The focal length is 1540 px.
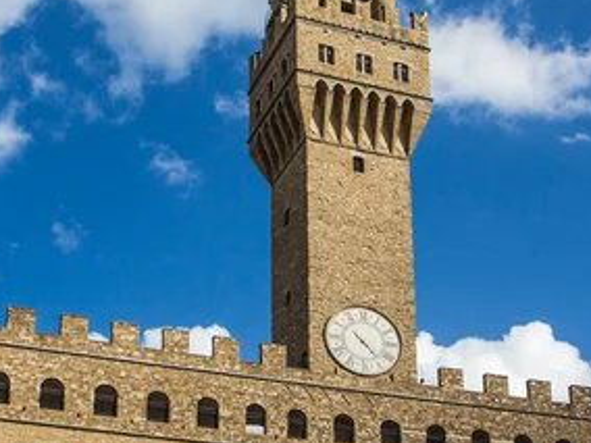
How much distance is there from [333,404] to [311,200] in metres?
8.11

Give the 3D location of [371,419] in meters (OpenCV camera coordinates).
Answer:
(2.65, 6.91, 54.16)

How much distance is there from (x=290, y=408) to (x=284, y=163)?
11728 millimetres

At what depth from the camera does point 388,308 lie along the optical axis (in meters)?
57.0

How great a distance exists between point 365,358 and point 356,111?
33.3ft

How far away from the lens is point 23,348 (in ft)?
164

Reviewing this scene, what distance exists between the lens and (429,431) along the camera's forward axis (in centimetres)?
5507

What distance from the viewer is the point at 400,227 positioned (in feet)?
193

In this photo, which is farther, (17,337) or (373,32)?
(373,32)

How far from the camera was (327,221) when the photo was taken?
189ft

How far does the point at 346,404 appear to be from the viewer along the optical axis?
177ft

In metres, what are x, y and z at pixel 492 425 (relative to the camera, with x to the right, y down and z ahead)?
(7.05, 7.32, 55.84)

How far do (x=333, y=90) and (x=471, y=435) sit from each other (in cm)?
1416

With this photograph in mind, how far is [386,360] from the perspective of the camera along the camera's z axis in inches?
2203

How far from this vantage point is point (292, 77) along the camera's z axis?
59.6m

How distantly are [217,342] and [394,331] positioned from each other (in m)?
7.17

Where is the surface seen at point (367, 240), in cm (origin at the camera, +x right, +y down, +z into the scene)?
(268, 70, 5796)

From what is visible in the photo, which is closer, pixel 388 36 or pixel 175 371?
pixel 175 371

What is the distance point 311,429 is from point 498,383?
7.75 metres

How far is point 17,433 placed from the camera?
48.8 metres
